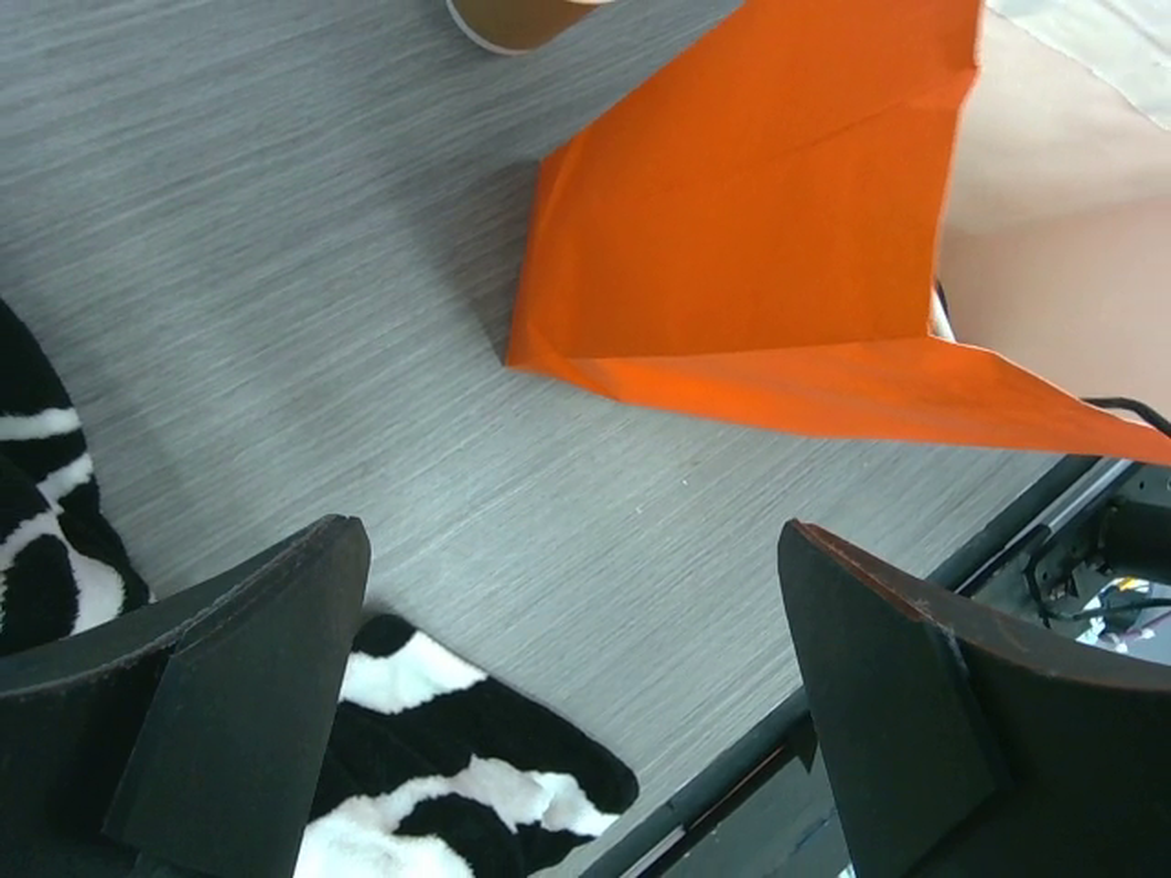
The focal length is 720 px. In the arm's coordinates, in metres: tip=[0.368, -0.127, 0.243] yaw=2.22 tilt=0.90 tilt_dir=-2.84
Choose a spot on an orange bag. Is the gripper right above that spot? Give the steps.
Orange bag: at (729, 264)
Going straight down, the gripper lands at: (392, 457)
Offset right in the image ~ 0.062 m
Offset up in the image ~ 0.066 m
Image right, in the arm's axes = (cos(yaw), sin(yaw)) = (cos(2.22), sin(2.22)) = (-0.605, 0.797)
Image up, in the arm's axes = (-sin(yaw), cos(yaw)) = (-0.797, -0.605)
Move = offset right * image right + offset up * image up = 0.062 * (-0.605, 0.797) + 0.066 * (-0.797, -0.605) = (-0.090, 0.009) m
Goal = tip + move = (0.368, -0.127) + (-0.090, 0.009) = (0.278, -0.118) m
Distance to move = sqrt((-0.090)**2 + 0.009**2) = 0.090 m
Lined up (within 0.02 m)? 0.090 >= 0.02, so no
